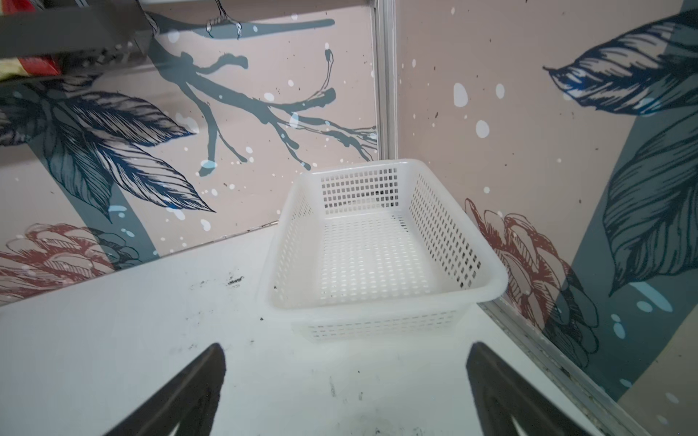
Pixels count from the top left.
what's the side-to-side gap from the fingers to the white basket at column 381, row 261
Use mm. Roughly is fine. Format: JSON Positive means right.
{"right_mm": 64}
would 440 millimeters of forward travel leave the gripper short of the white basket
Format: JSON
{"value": false}
